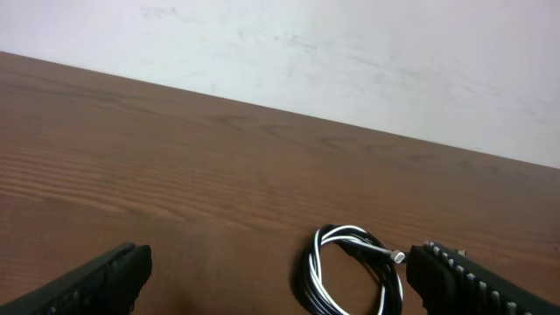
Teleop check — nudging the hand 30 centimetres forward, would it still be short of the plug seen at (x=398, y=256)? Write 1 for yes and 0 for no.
0
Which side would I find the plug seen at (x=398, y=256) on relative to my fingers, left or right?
right
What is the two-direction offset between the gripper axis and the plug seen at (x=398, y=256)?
right by 12.3 centimetres, down by 15.2 centimetres
